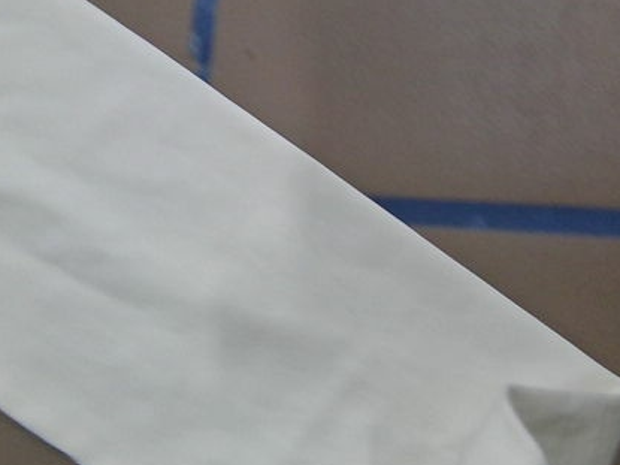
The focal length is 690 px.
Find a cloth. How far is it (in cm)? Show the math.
Pixel: (100, 245)
Edges: (79, 462), (299, 153)
Size in the image = √((299 − 79)² + (462 − 153)²) = 379 px
True size ≈ 14.0 cm
Distance = focal length × true size / size in the image = 690 × 14.0 / 379 = 25.5 cm
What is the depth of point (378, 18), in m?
0.260
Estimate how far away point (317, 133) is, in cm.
25.9
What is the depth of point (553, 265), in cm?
24.0
